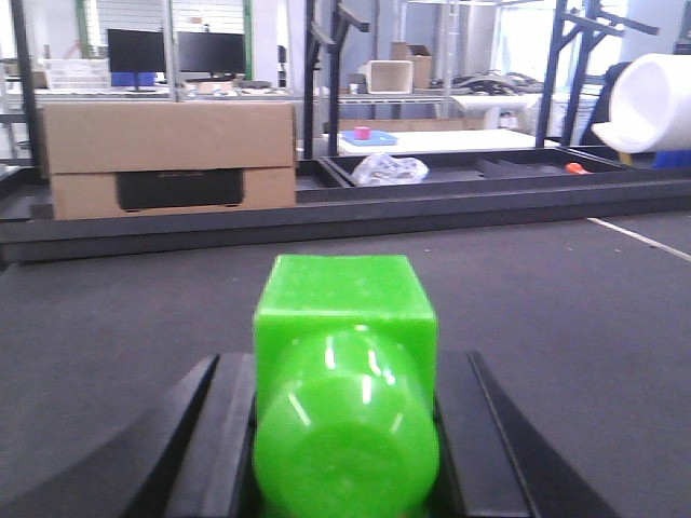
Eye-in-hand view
Question: Please verify whether the lens is less than 31 centimetres from the point at column 620, row 412.
Answer: No

Question: depth of the point at column 263, row 168
I need it in cm. Leave out the unit.
Answer: 105.7

Question: Say which is nearer to the lens: the point at column 309, row 461 or the point at column 150, row 161.
Answer: point at column 309, row 461

Question: Estimate the distance from the camera to the point at column 253, row 360. I need it in cm. Leave out the unit.
Answer: 10.4

Question: Depth to the point at column 58, row 213, please. I need it in cm. Leave out the unit.
Answer: 98.2

Question: What is the true 3D distance from the point at column 253, row 360 to the point at column 309, row 461 in cm? Leave out the unit.
Answer: 2.9

